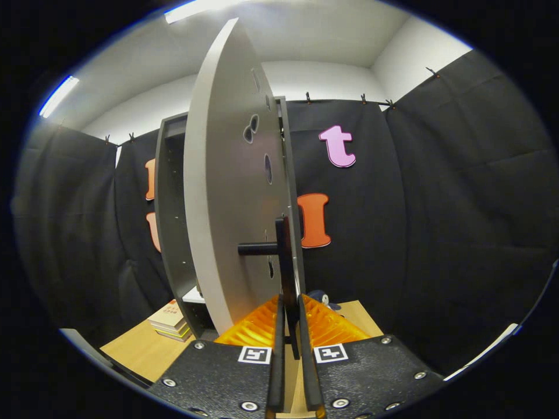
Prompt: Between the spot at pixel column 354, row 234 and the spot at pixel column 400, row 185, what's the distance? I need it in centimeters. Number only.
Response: 38.3

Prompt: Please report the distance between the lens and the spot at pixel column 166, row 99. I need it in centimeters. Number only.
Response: 127.7

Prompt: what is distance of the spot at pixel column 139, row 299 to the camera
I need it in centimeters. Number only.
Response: 80.8

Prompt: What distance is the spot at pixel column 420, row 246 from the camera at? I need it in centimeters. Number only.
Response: 79.4

